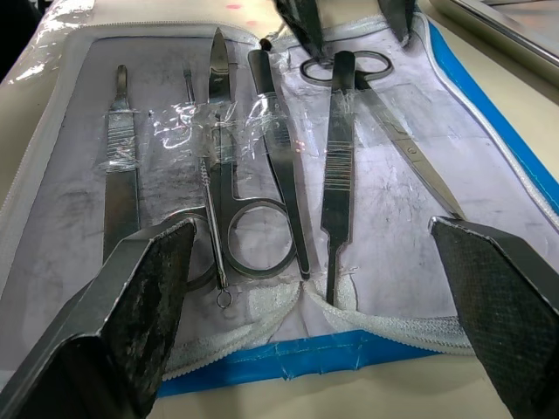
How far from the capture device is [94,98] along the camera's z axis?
139 millimetres

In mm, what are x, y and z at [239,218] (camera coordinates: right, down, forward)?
(-13, 3, 108)

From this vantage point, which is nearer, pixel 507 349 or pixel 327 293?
pixel 507 349

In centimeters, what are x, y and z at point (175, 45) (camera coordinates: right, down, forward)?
(-5.0, -7.8, 16.3)

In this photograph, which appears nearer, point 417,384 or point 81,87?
point 417,384

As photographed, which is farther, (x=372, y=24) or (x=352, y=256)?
(x=372, y=24)

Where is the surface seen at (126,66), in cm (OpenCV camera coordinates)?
(-6.9, -6.4, 15.2)

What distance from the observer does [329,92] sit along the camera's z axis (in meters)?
0.143

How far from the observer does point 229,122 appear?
0.423 feet

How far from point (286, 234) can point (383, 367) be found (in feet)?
0.145

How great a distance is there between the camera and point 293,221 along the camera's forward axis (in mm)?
104

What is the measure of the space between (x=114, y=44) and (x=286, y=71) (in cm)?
8.5

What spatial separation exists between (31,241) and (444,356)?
115 millimetres

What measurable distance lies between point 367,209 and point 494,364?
5.2 centimetres

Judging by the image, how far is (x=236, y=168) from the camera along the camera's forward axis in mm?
117

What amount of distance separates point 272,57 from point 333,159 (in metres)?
0.074

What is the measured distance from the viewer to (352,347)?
0.275 ft

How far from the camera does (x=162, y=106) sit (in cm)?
13.6

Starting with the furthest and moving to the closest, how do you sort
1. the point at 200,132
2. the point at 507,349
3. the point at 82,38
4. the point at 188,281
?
the point at 82,38
the point at 200,132
the point at 188,281
the point at 507,349

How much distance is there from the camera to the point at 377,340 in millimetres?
84

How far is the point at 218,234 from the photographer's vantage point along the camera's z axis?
0.333 ft

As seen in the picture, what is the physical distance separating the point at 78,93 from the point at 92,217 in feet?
0.220

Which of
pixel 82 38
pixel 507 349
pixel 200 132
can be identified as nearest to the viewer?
pixel 507 349
